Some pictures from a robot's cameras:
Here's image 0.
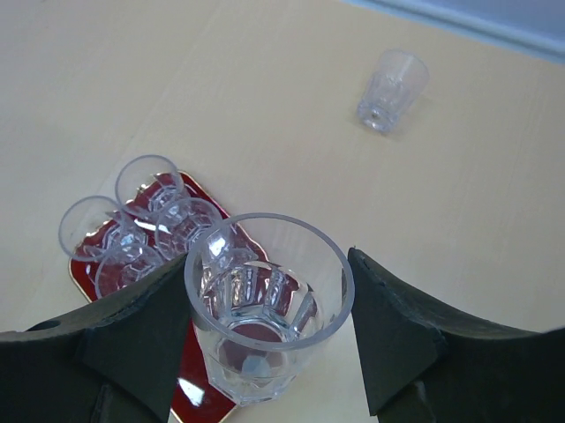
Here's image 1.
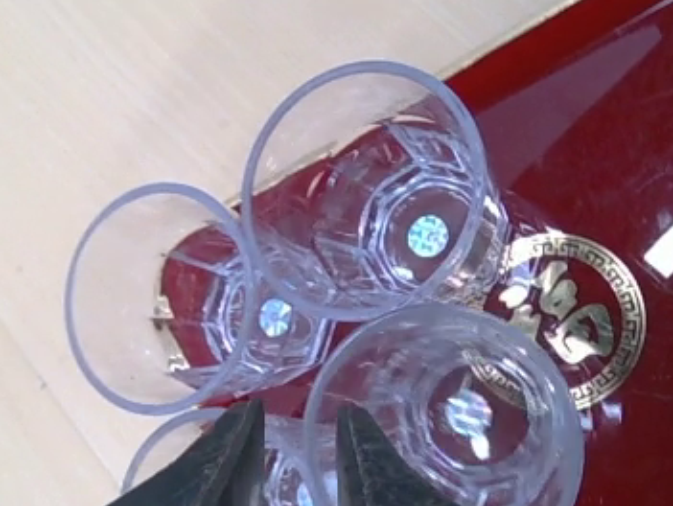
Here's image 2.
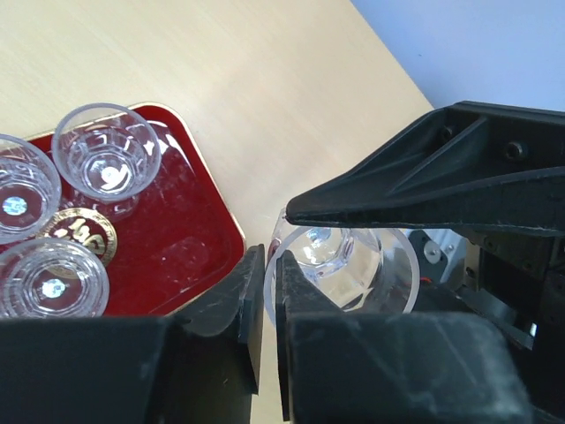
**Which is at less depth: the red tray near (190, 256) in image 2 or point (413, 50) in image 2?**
The red tray near (190, 256) in image 2

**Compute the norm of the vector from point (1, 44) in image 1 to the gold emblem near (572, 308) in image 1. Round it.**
Roughly 28 centimeters

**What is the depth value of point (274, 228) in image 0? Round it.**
Roughly 16 centimeters

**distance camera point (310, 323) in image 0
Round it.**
Roughly 17 centimeters

